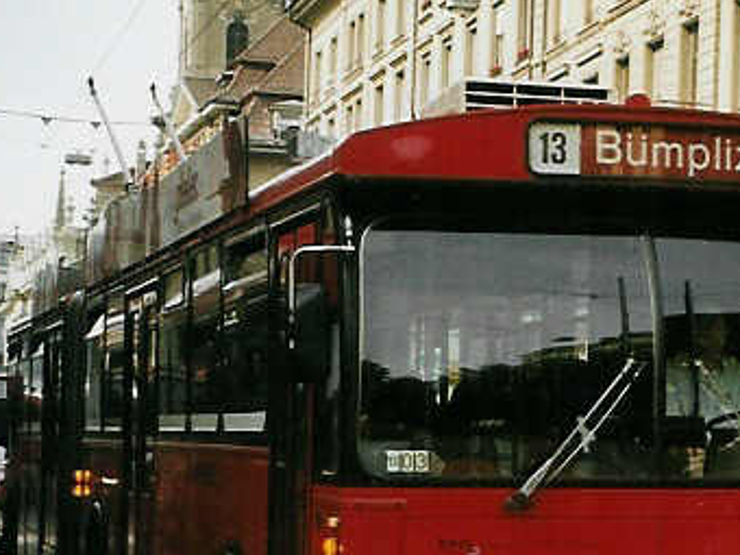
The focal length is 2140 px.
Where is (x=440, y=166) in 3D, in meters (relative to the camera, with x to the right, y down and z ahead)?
(0.24, -0.38, 7.39)

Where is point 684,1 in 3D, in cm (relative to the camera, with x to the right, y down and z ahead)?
(590, -520, 4002)

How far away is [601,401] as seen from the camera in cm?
727

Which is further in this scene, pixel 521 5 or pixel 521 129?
pixel 521 5

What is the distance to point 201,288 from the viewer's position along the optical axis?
1042 centimetres

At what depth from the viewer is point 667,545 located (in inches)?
286

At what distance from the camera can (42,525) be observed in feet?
56.5

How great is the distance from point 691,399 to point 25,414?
12.0 meters

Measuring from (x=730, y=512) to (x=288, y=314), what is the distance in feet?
5.65

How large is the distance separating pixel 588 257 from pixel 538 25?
40657 mm

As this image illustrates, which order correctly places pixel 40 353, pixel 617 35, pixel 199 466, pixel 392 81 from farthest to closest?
pixel 392 81 > pixel 617 35 > pixel 40 353 > pixel 199 466

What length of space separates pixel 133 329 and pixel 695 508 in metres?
5.84

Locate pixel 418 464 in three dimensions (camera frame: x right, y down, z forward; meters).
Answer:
(0.17, 0.63, 7.22)

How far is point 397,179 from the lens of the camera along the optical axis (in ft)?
24.2

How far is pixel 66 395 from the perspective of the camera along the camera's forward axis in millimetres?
15706

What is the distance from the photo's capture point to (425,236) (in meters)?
7.36

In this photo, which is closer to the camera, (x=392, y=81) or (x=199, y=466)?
(x=199, y=466)

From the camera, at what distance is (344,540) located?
7180 mm

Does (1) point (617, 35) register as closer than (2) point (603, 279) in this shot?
No

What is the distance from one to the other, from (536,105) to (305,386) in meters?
1.30

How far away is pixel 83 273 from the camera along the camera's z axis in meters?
15.4

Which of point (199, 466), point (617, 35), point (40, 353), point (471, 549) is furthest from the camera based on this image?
point (617, 35)

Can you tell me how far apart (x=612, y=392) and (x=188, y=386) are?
377 cm
